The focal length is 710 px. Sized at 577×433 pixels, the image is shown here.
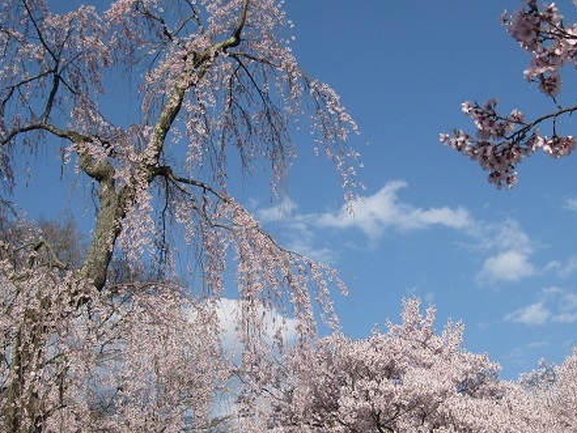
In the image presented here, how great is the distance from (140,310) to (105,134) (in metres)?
2.56

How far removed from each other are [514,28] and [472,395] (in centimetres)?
1567

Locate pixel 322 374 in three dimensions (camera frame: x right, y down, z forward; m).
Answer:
(0.79, 3.67, 16.33)

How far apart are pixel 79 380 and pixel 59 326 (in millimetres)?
449

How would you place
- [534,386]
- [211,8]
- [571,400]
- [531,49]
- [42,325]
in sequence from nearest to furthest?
1. [531,49]
2. [42,325]
3. [211,8]
4. [571,400]
5. [534,386]

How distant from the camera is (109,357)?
21.1 feet

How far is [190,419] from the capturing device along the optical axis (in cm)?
1285

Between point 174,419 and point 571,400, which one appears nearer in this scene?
point 174,419

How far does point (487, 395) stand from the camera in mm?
18724

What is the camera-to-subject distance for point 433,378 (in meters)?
15.0

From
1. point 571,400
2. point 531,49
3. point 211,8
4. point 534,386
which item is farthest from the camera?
point 534,386

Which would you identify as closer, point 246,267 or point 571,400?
point 246,267

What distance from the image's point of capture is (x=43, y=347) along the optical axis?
562 centimetres

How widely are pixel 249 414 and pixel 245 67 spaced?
3601mm

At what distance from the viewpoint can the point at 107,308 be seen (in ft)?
18.9

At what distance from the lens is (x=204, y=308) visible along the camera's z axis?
249 inches

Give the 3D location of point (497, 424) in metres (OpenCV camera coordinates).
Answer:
(4.44, 4.41, 14.78)

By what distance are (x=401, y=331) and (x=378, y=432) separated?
15.1 feet

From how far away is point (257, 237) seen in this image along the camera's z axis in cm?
663

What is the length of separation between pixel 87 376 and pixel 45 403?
1.33 feet

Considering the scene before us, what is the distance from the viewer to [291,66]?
770 cm

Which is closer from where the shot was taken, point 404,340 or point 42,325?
point 42,325

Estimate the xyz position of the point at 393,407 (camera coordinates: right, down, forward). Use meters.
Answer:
(2.23, 4.08, 14.95)
